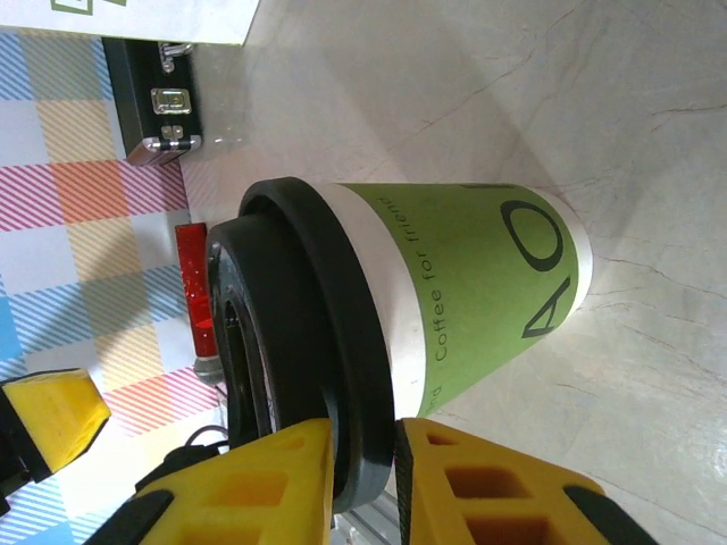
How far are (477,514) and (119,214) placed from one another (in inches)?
29.42

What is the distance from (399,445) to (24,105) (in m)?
0.76

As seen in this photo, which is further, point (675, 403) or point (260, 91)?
point (260, 91)

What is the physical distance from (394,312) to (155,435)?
76.0 centimetres

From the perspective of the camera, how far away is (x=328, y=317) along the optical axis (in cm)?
9.5

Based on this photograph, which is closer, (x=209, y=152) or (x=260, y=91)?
(x=260, y=91)

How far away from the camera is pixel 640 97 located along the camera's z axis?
143 mm

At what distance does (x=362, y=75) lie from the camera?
259mm

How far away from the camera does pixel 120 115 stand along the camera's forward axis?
59.8 cm

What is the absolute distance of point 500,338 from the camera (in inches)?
5.01

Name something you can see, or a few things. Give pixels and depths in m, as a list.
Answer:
- lid [284, 363]: 0.092 m
- takeout coffee [477, 295]: 0.118 m

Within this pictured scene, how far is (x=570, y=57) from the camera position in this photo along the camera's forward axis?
0.16 metres

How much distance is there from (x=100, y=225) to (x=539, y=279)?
2.298ft

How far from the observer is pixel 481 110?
0.642 feet

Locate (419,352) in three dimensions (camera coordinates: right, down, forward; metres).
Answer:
(0.014, 0.018, 0.105)

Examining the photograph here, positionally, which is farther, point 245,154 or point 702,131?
point 245,154

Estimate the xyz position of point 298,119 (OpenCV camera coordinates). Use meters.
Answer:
(-0.045, -0.116, 0.334)

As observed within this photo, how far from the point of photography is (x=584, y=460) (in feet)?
0.62
